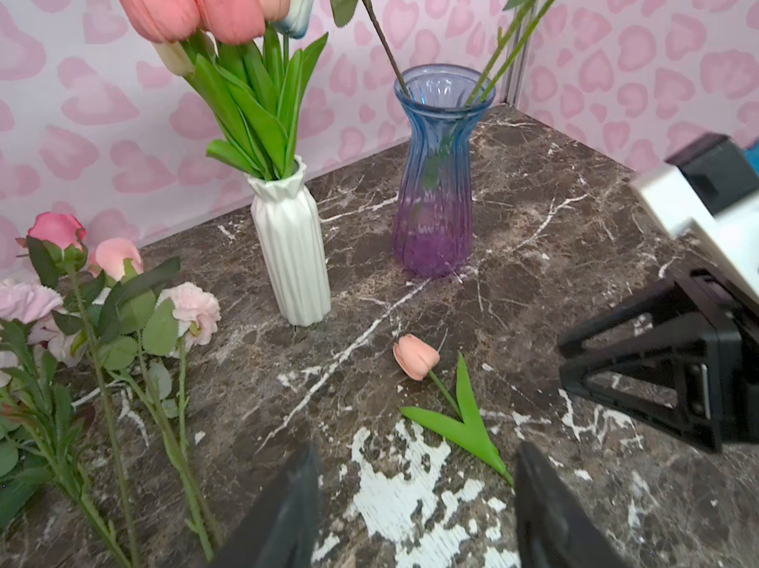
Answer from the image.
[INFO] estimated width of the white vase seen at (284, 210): 0.06 m
